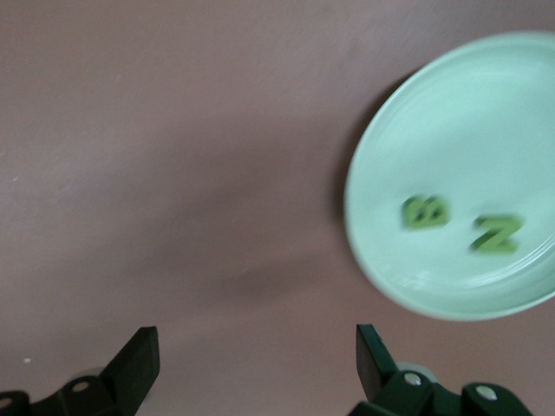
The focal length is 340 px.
Question: Trimming one side off the image so that the pale green plate at (463, 134) stays in, which side goes, the right or left?
Answer: left

Question: Should someone behind the camera, looking the same way, grab the pale green plate at (463, 134) with their left or right hand if they want to reach across their body?
Answer: left

Question: Would telling the robot to swing its gripper leftward in the camera frame send it away from it or toward it, with respect to the green letter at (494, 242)?
Answer: away from it

